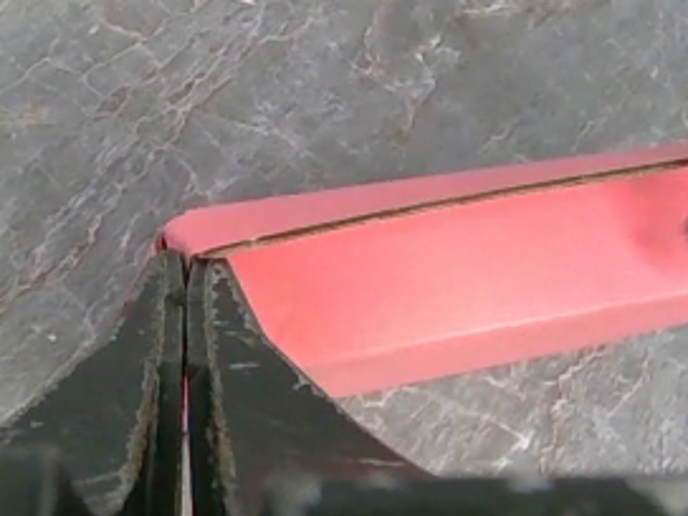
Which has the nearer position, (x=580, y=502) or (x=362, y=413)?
(x=580, y=502)

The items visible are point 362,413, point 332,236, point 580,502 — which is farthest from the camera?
point 362,413

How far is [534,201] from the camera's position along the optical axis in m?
0.18

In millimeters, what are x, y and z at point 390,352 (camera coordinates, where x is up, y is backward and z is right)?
(-15, -166, 7)

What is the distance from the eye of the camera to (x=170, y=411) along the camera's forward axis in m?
0.10

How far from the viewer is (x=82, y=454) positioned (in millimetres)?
80

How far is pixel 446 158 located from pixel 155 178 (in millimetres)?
79

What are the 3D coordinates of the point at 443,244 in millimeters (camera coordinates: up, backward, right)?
(3, -169, 16)

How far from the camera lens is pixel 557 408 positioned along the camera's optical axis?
25.7 cm

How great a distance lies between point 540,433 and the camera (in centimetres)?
25.3

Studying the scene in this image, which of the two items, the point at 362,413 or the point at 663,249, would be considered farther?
the point at 362,413

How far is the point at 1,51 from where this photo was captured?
0.24m

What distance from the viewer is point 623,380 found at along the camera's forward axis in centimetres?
26.5

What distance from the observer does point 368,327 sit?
0.536 feet

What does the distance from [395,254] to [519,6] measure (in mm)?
152

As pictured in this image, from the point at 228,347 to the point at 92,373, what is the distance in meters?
0.02

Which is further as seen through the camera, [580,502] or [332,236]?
[332,236]

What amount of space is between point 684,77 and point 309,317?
0.615 ft

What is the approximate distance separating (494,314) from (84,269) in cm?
10.4

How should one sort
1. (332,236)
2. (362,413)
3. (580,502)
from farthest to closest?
1. (362,413)
2. (332,236)
3. (580,502)

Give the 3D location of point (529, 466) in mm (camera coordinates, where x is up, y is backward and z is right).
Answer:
(-49, -250, 43)

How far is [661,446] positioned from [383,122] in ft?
0.35

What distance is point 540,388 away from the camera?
0.26 m
